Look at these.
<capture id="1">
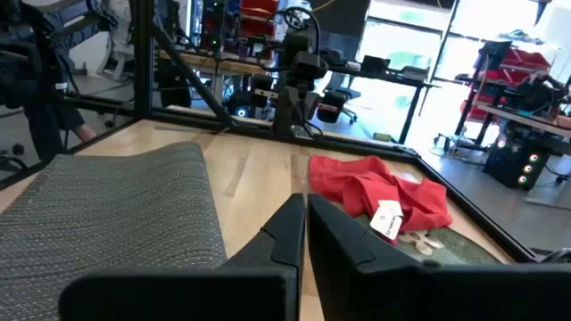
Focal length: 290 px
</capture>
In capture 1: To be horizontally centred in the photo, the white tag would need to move left.
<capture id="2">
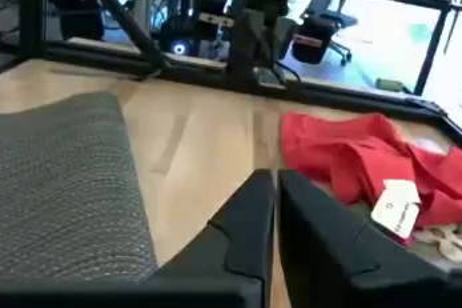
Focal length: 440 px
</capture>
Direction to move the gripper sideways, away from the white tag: left.
